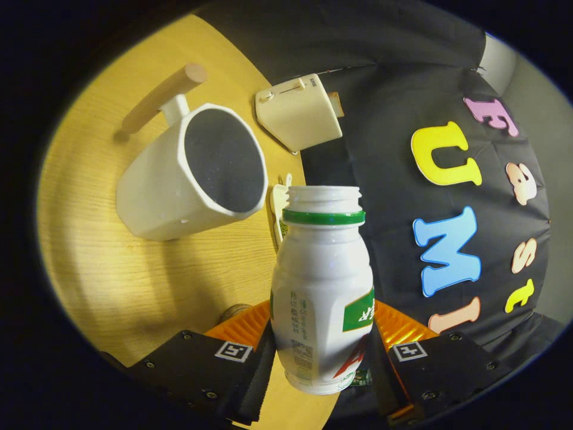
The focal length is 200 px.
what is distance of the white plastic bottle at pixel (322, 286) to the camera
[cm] about 7.5 cm
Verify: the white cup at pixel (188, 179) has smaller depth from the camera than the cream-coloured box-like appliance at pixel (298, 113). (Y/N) Y
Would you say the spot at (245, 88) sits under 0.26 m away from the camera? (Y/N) N
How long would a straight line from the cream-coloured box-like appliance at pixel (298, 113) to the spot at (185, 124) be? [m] about 0.344 m
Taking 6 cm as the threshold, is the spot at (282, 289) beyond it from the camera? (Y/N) Y
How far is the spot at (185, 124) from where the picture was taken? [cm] about 8.4 cm
